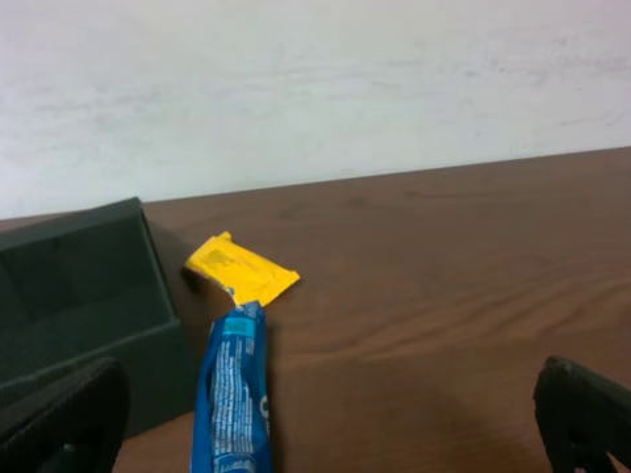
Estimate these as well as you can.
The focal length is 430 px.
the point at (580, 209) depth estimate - 19.6 in
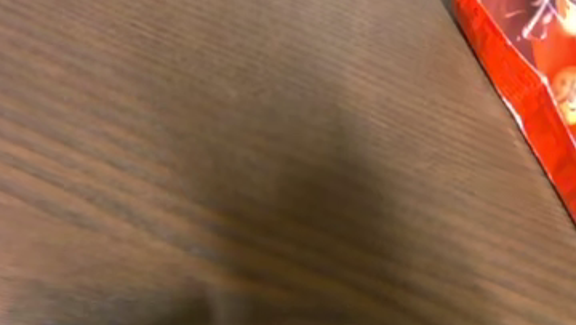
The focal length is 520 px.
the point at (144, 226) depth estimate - 7.0 in
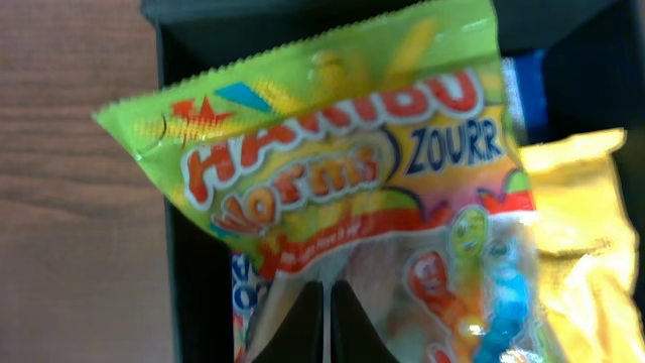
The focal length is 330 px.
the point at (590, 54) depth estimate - 5.9 in
